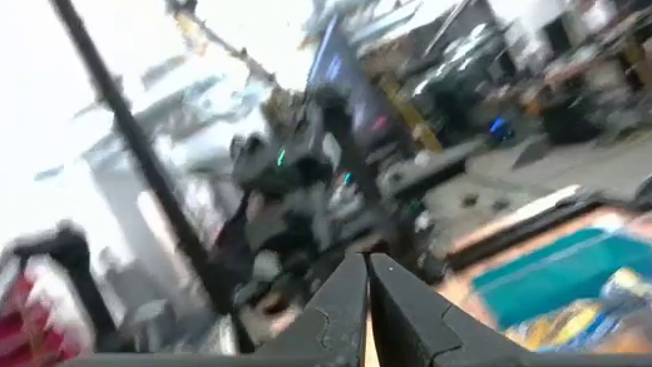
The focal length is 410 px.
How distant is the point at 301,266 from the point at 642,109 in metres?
4.491

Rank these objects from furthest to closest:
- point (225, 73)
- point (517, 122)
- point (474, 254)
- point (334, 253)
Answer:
point (517, 122) > point (225, 73) > point (474, 254) > point (334, 253)

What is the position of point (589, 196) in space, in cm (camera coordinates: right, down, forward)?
(49.5, 2.4, 74.8)

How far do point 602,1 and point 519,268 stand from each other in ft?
14.863

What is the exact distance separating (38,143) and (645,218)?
13.506ft

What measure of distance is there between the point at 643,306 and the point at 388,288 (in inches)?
14.63

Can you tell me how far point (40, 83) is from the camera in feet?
11.267

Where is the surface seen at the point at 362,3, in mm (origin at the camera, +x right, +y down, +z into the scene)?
(430, -2080, 4751)

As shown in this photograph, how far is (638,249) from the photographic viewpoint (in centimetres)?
41.8

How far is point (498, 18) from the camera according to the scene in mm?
4708

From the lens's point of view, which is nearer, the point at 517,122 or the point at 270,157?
the point at 270,157

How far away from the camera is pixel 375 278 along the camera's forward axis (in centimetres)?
8.8

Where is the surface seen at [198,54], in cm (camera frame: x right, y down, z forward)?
(-127.1, -128.9, 412.3)

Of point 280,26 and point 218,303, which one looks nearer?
point 218,303

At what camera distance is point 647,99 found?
146.53 inches

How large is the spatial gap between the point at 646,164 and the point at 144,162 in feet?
10.882

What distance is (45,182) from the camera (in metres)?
3.492

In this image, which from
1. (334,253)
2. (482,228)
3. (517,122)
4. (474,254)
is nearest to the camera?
(334,253)

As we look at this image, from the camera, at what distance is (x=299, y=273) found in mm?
444

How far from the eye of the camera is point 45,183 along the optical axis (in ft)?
11.460

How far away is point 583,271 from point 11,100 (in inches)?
164.60

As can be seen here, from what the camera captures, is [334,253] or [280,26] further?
[280,26]

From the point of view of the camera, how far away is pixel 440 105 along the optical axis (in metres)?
4.869
